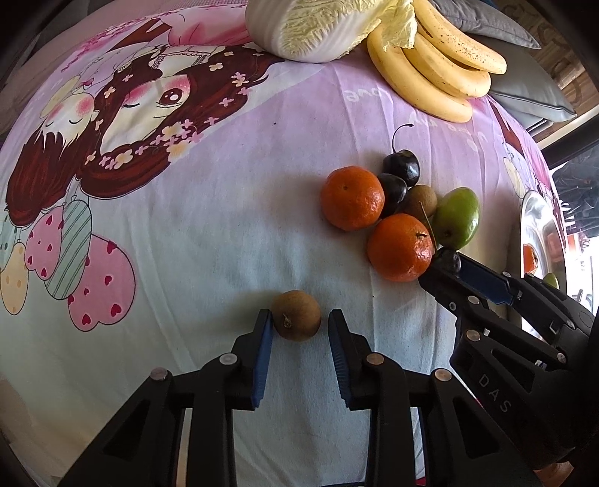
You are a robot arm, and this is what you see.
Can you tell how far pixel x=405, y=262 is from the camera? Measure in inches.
~4.5 inches

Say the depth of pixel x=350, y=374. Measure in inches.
~2.9 inches

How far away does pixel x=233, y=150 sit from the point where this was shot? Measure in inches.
~5.3 inches

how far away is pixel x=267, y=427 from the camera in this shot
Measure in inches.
~4.3 inches

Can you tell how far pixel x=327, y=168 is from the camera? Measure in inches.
~5.6 inches

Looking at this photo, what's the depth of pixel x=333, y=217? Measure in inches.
~4.9 inches

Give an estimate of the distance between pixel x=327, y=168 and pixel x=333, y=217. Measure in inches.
~1.6 inches

